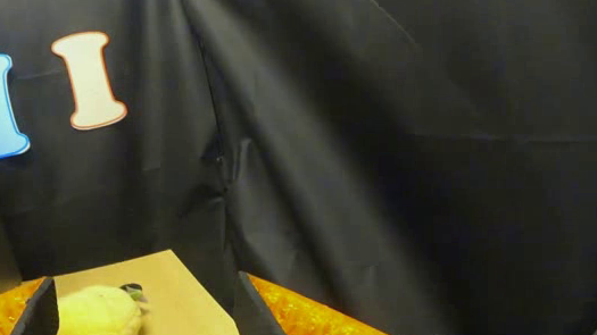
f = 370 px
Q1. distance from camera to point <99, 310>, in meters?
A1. 0.480 meters

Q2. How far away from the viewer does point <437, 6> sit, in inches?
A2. 21.1 inches

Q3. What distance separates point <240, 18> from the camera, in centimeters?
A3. 84.8 centimeters

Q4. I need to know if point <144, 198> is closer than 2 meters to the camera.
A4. Yep

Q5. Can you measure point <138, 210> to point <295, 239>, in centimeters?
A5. 48.7 centimeters

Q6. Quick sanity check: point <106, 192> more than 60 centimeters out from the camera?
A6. Yep

